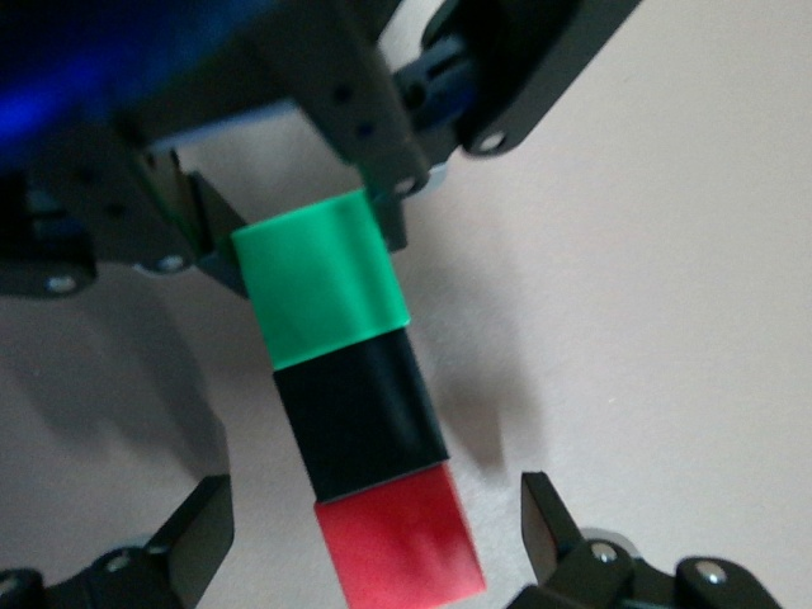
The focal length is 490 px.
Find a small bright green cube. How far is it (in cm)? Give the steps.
Pixel: (319, 279)
Edges: (296, 210), (343, 347)
Apparent size = sqrt((343 - 296)^2 + (347 - 210)^2) = 145 px
True size ≈ 3.8 cm
Distance from the camera = focal length * true size / apparent size = 490 * 3.8 / 145 = 12.8 cm
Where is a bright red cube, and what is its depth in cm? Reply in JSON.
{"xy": [400, 547], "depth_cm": 13.2}
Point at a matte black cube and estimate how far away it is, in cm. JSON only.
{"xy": [360, 412], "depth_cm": 13.0}
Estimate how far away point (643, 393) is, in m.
0.17
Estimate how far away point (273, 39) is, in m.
0.06
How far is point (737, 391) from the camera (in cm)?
17.1
